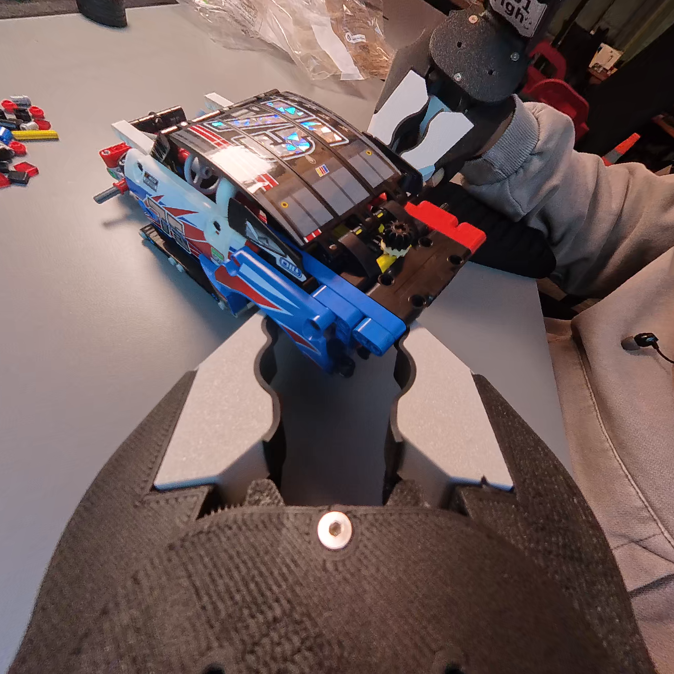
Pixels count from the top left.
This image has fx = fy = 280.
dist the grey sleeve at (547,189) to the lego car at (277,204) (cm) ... 33.5
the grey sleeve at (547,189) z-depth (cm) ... 30.6
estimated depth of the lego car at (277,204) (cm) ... 11.1
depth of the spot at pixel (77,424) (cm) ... 12.6
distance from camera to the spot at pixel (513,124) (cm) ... 27.1
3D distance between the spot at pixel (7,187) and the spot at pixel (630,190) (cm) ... 54.3
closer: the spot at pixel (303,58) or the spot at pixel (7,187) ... spot at pixel (7,187)
